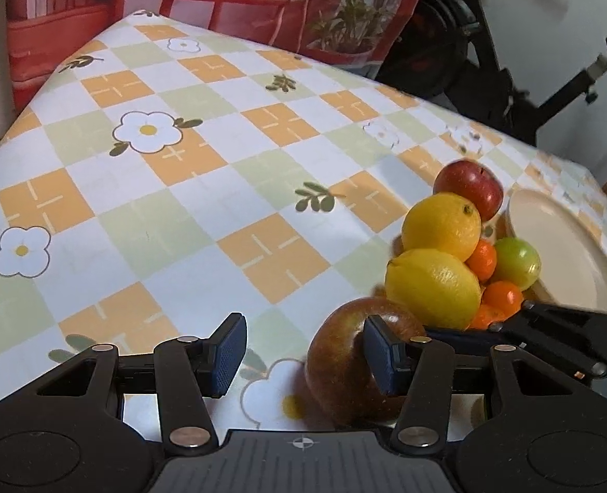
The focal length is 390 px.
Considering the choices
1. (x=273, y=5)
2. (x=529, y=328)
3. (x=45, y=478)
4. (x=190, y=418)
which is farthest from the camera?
(x=273, y=5)

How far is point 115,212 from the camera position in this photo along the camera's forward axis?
226 mm

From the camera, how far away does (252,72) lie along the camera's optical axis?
15.47 inches

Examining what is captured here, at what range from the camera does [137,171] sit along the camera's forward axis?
0.829 ft

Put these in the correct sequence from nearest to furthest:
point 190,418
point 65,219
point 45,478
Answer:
point 45,478
point 190,418
point 65,219

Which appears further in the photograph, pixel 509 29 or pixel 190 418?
pixel 509 29

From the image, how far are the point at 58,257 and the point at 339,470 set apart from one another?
206mm

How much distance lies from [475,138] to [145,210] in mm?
443

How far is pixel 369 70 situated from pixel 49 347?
1.398 meters

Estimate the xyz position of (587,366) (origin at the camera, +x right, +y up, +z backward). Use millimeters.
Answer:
(129, -56, -136)

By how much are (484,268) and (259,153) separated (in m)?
0.201

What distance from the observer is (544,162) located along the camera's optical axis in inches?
21.73

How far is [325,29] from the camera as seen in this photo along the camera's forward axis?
0.994 m

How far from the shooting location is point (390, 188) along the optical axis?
0.339 metres

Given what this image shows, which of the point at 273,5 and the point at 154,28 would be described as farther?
the point at 273,5

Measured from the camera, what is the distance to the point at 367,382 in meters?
0.148

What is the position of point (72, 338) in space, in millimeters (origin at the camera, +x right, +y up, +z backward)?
(-119, -49, -172)

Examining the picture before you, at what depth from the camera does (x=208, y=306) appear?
0.698 ft

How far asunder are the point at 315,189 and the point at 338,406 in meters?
0.189

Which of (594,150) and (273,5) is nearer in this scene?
(273,5)

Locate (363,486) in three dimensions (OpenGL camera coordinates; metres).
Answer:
(0.009, -0.036, -0.050)

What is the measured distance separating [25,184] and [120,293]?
0.111m

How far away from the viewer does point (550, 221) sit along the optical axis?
0.402m
